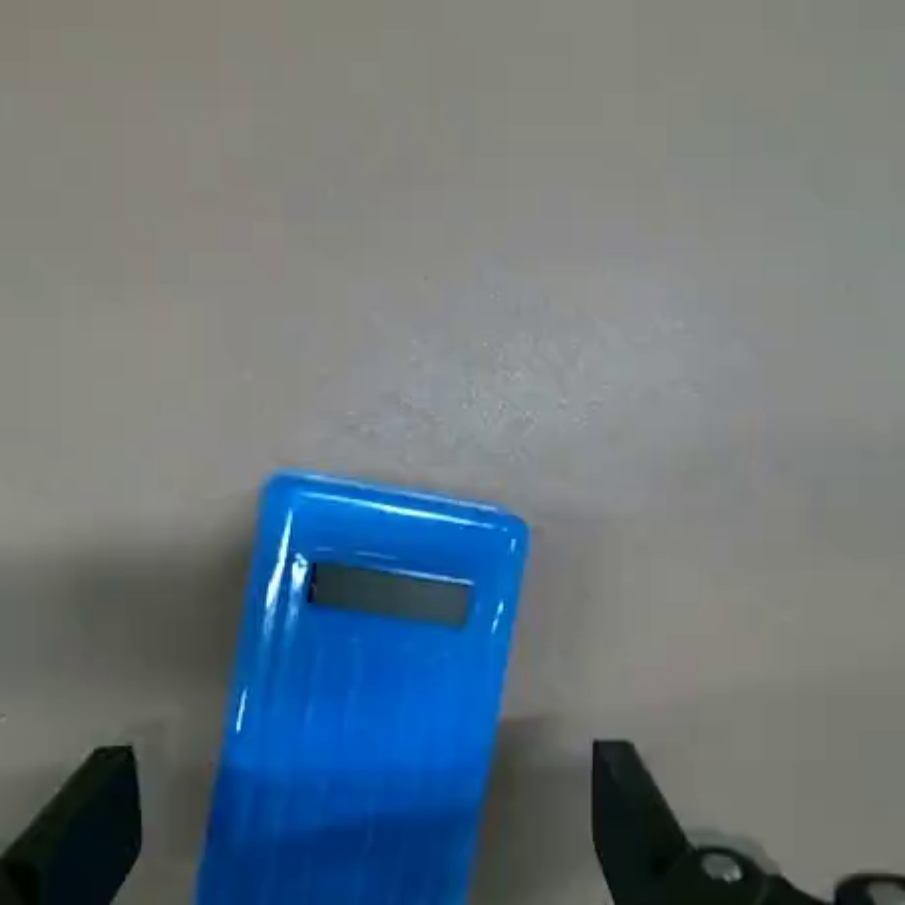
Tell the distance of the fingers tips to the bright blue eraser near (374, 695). 1 in.
